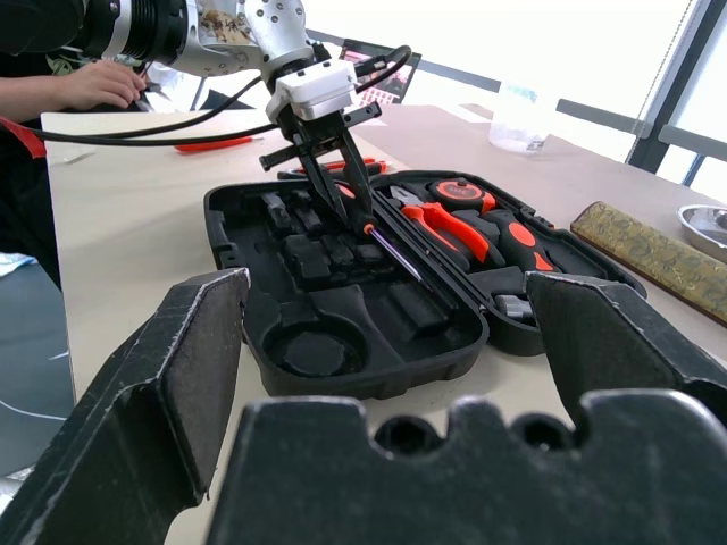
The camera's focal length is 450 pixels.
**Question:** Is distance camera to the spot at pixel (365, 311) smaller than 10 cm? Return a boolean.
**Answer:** False

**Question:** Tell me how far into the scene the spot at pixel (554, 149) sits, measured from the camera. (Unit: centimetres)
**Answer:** About 76.4 cm.

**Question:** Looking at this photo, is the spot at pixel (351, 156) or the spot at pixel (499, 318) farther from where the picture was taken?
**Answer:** The spot at pixel (351, 156).

